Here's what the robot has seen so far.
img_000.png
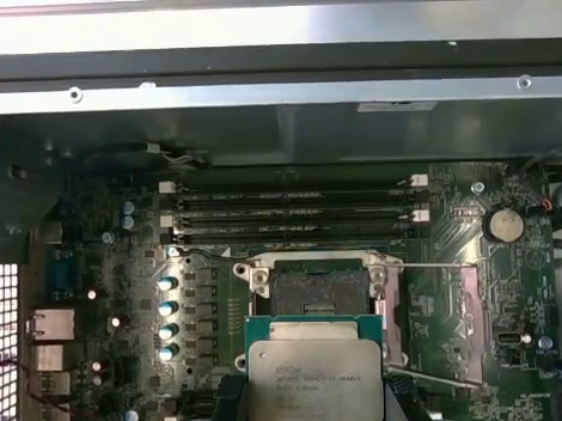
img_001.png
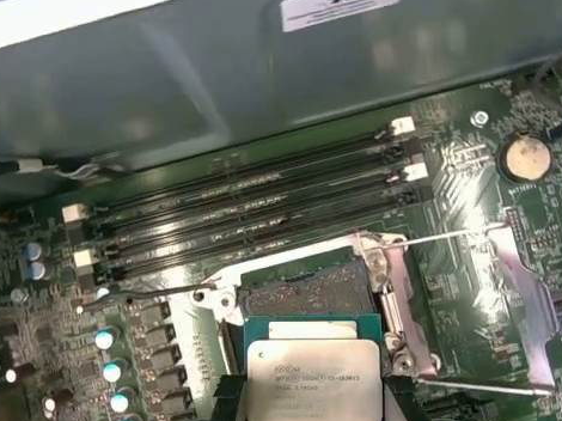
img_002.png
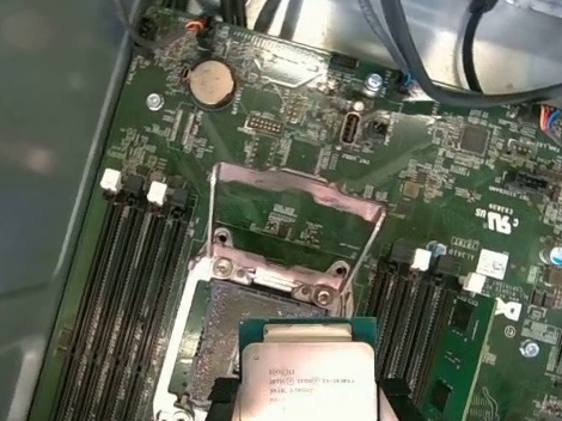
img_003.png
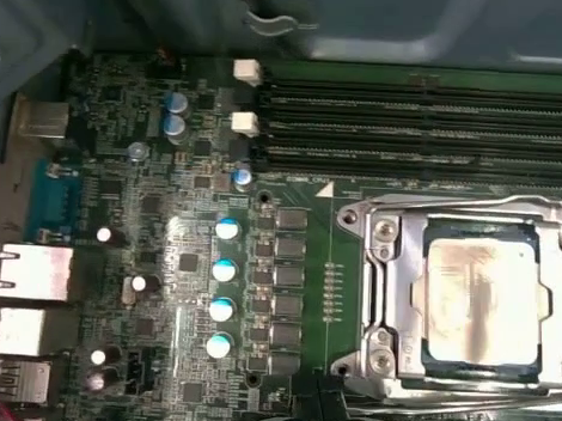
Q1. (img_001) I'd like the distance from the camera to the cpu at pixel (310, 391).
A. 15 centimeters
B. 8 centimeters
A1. A

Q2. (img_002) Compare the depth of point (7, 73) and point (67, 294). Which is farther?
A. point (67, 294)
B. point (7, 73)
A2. A

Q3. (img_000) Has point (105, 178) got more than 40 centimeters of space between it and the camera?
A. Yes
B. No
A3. B

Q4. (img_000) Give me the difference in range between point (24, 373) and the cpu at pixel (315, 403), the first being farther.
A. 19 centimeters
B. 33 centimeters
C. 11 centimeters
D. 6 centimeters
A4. C

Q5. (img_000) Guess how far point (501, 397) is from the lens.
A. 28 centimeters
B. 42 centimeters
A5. A

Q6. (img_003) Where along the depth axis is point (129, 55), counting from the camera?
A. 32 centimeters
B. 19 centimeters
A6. B

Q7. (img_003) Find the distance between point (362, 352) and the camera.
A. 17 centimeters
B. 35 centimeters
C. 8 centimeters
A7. A

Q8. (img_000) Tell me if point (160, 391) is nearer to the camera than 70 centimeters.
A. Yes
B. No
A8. A

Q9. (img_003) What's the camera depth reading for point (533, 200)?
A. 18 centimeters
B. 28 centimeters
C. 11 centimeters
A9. A

